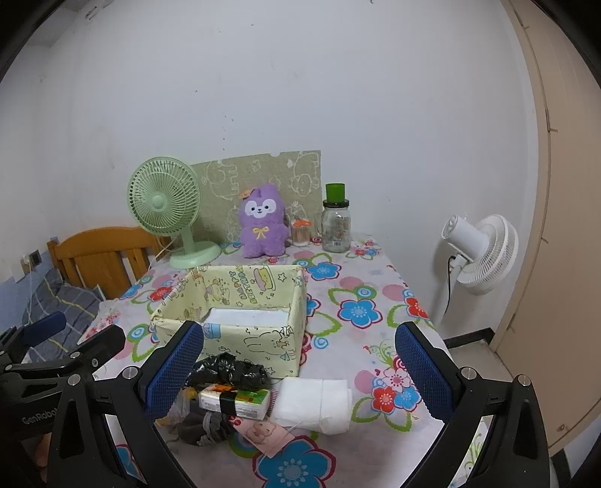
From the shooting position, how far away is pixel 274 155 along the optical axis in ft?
2.152

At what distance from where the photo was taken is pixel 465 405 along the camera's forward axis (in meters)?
0.046

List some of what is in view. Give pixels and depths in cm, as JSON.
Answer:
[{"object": "tissue pack", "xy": [235, 404], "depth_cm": 19.8}, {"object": "crumpled black bag", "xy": [225, 374], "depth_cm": 22.8}, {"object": "white folded towel", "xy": [314, 404], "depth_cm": 21.7}, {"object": "white floor fan", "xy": [477, 252], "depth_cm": 57.0}, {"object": "grey sock", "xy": [205, 428], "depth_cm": 17.6}, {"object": "yellow cartoon-print box", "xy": [240, 338], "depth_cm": 24.3}]

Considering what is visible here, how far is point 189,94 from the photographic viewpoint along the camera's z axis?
55.4cm

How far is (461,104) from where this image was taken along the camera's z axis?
1.776 ft

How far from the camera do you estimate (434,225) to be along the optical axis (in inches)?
29.12

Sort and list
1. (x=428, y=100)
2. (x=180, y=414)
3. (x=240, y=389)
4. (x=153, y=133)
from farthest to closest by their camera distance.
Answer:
(x=153, y=133), (x=428, y=100), (x=240, y=389), (x=180, y=414)

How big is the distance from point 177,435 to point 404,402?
0.925 feet

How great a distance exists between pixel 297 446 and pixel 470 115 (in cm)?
103.9

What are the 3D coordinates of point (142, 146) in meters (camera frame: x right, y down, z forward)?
(-0.556, -0.396, 0.617)

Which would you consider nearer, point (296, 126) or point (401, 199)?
point (296, 126)

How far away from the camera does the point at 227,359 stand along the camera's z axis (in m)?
0.237

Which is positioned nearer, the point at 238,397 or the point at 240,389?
the point at 238,397

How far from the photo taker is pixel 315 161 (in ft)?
2.179

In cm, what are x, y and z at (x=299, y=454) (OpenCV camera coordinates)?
(0.1, 20.9, 17.9)

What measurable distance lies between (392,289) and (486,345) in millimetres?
1199

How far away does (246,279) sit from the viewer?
14.98 inches

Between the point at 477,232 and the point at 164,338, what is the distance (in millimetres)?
827
